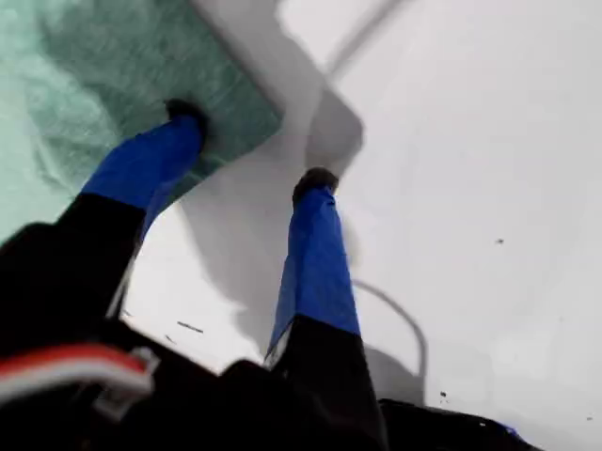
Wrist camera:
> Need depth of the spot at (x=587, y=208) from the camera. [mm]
193 millimetres.
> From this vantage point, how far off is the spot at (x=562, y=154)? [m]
0.182 metres.
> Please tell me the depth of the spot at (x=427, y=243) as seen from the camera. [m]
0.224 metres.
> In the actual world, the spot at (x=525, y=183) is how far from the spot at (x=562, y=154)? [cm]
1.8 centimetres.
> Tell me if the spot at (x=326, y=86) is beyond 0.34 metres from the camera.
No.
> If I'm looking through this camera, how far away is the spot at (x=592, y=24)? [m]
0.153 metres.
